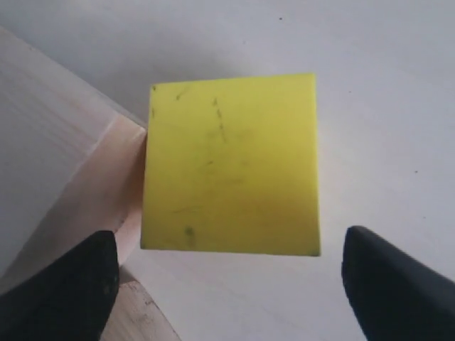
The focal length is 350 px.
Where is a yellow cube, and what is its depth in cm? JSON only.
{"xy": [231, 163], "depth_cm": 11.7}
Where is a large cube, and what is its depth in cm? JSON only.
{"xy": [50, 142], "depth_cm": 11.4}
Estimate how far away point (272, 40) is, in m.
0.188
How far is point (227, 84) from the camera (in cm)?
12.3
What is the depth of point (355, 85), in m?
0.174
